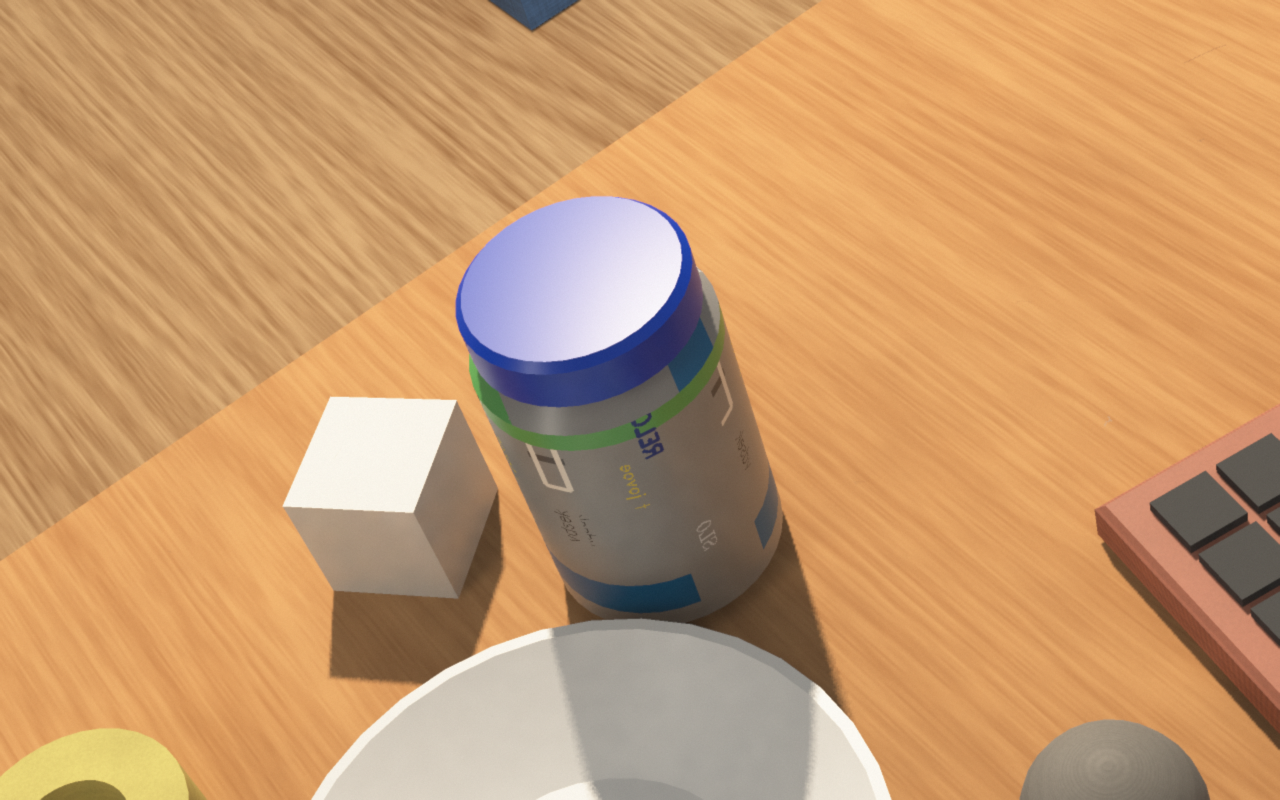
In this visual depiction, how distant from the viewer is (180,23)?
7.602ft

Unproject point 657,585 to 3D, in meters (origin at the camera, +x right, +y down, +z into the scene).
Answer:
(0.004, 0.045, 0.495)

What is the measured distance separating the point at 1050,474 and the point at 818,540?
61 mm

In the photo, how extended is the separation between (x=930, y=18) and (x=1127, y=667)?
254 millimetres

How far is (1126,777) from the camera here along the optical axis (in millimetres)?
412

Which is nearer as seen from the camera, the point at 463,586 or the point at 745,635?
the point at 745,635

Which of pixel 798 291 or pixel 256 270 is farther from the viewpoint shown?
pixel 256 270

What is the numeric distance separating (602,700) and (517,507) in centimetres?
8.3

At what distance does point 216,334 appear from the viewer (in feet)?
6.381

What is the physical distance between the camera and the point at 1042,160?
59.3 centimetres

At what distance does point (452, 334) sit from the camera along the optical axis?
60.6 centimetres

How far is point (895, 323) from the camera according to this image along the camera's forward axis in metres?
0.564

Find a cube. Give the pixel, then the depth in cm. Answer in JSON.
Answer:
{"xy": [392, 496], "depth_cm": 51.6}

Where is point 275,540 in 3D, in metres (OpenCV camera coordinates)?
(-0.102, 0.039, 0.568)

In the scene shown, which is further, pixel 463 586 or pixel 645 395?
pixel 463 586

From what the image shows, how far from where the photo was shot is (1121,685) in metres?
0.472

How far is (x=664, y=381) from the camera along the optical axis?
0.454 meters

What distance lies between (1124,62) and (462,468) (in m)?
0.239
